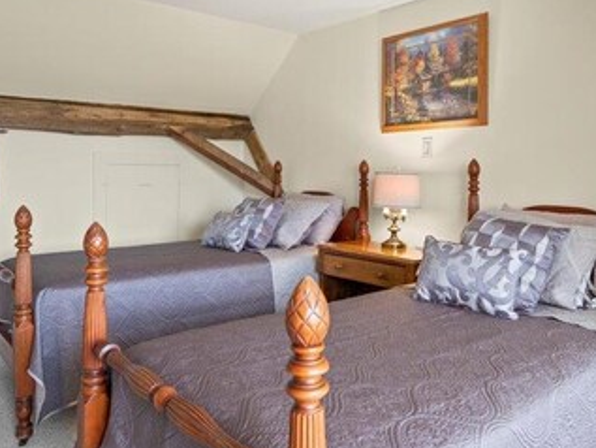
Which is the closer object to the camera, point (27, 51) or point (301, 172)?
point (27, 51)

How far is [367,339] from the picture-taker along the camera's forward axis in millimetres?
1813

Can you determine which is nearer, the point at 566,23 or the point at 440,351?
the point at 440,351

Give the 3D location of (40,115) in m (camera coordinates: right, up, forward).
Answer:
(-1.87, 0.81, 4.06)

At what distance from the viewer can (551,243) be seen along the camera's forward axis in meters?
2.17

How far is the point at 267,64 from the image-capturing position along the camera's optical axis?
14.9 ft

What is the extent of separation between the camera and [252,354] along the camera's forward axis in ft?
5.48

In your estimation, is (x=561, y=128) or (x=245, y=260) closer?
(x=561, y=128)

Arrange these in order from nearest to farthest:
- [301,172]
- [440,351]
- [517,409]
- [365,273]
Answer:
[517,409] < [440,351] < [365,273] < [301,172]

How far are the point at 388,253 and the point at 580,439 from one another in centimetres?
175

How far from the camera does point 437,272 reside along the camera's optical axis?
7.44 feet

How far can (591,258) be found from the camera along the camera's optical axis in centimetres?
218

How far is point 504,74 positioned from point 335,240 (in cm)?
172

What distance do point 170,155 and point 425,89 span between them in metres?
2.53

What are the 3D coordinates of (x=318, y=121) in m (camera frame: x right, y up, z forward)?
(0.18, 0.83, 4.23)

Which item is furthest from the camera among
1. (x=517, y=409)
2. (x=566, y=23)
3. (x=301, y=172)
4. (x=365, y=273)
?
(x=301, y=172)

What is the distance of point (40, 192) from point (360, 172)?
243 cm

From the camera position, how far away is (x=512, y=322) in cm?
197

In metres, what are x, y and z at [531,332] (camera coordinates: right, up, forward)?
(0.81, -0.37, 1.85)

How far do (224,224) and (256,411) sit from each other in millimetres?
2559

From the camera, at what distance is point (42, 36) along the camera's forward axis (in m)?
3.54

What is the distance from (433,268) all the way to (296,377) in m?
1.52

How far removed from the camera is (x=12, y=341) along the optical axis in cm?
284
